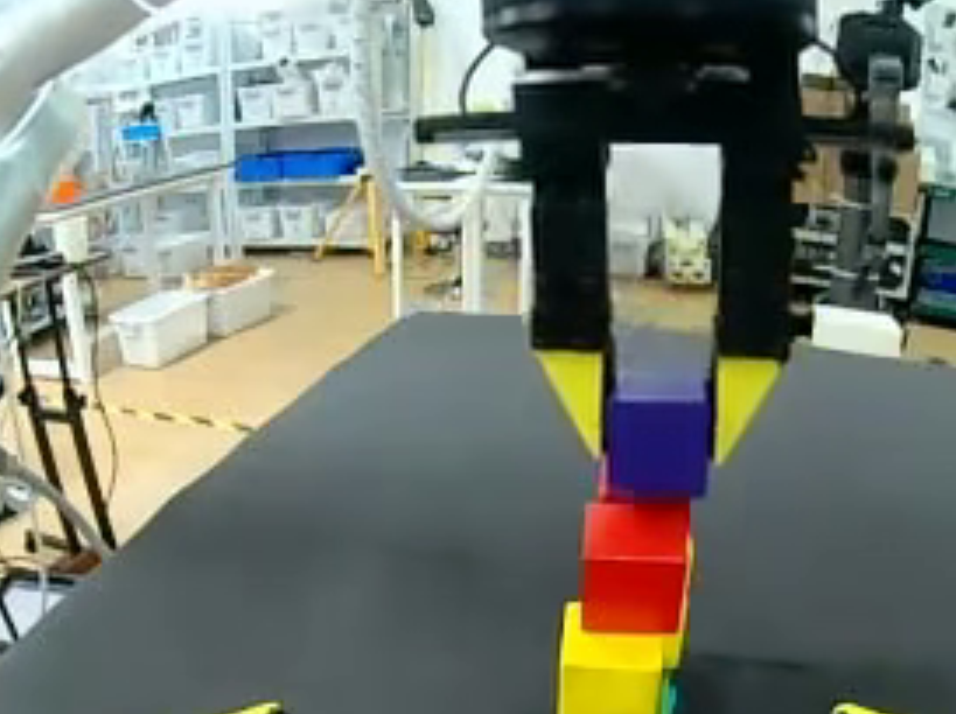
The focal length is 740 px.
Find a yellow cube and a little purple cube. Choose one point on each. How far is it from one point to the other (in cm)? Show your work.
Yellow cube: pixel (607, 673), depth: about 21.1 cm
Little purple cube: pixel (660, 404), depth: about 20.9 cm
Offset in the image plane: about 8.0 cm
Depth offset = 21.1 - 20.9 = 0.2 cm
Straight-line distance = sqrt(offset in the image plane^2 + depth offset^2) = sqrt(8.0^2 + 0.2^2) = 8.0 cm
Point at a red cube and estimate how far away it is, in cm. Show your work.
Location: (639, 537)
Opposite edges: (635, 505), (635, 631)
Apparent span = 631 - 505 = 126 px
Actual span: about 3.9 cm
Distance = focal length * actual span / apparent span = 740 * 3.9 / 126 = 22.9 cm
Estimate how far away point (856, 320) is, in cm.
258.1
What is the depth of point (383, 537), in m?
0.418
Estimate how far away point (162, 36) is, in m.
3.779
